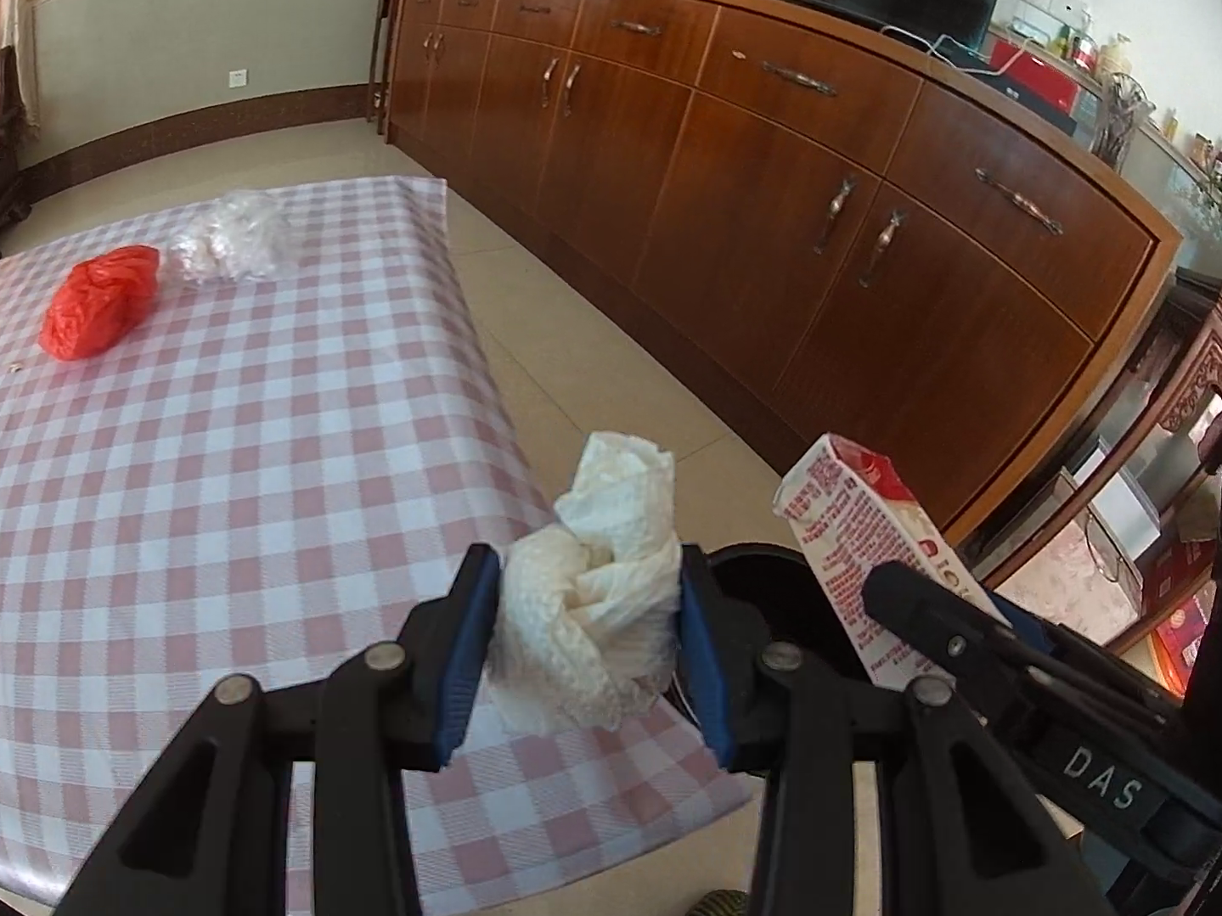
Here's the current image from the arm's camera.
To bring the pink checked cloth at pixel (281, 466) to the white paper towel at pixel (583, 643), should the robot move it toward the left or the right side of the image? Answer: right
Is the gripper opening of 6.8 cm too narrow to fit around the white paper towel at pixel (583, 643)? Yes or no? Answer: no
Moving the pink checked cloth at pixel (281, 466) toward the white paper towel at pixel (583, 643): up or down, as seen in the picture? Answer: down
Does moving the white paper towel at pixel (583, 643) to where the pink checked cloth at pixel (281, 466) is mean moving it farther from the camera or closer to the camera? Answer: farther
